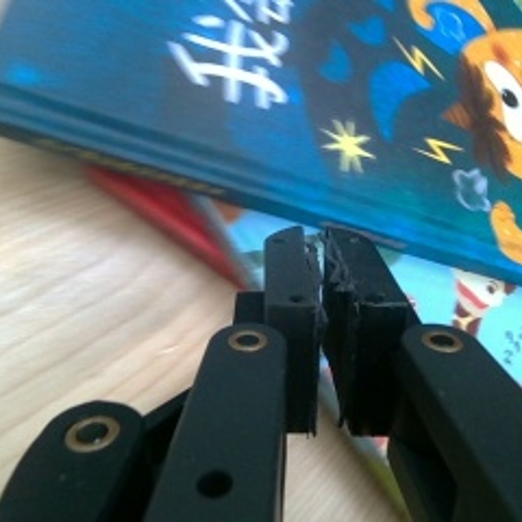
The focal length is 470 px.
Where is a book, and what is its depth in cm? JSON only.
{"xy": [159, 203], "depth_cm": 13.7}
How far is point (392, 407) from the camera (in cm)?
8.2
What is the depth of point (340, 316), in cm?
8.7
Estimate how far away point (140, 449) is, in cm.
5.8
